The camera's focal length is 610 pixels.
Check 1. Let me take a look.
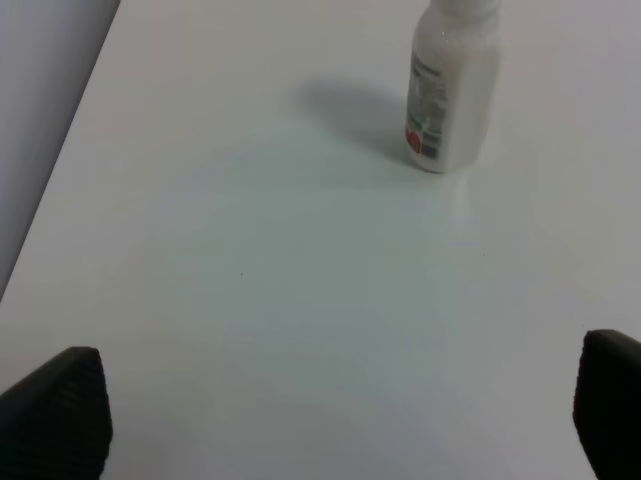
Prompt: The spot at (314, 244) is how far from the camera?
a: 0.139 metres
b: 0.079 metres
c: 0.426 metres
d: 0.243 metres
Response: c: 0.426 metres

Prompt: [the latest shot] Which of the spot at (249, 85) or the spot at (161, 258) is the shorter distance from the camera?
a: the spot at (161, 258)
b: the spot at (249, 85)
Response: a: the spot at (161, 258)

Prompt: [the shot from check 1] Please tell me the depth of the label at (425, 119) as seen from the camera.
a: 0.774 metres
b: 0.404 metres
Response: b: 0.404 metres

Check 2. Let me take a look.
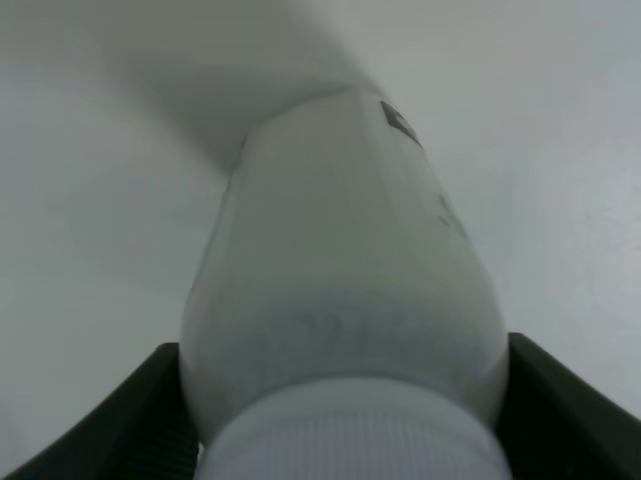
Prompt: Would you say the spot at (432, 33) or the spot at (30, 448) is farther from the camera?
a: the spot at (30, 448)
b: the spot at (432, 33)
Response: a: the spot at (30, 448)

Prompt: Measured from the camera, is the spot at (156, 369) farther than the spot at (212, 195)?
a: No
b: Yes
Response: a: No

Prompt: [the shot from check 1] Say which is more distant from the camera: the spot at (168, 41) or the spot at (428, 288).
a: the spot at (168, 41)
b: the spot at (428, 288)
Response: a: the spot at (168, 41)

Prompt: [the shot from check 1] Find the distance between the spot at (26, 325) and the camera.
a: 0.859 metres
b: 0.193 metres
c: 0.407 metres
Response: c: 0.407 metres

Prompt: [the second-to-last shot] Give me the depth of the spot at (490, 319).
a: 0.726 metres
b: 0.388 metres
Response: b: 0.388 metres

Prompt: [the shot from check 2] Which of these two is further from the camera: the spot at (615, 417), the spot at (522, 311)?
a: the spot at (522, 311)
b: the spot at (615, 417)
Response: a: the spot at (522, 311)

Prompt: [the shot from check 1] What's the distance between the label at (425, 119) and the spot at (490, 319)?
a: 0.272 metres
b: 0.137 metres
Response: b: 0.137 metres

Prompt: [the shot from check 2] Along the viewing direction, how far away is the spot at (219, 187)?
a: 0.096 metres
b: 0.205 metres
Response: b: 0.205 metres

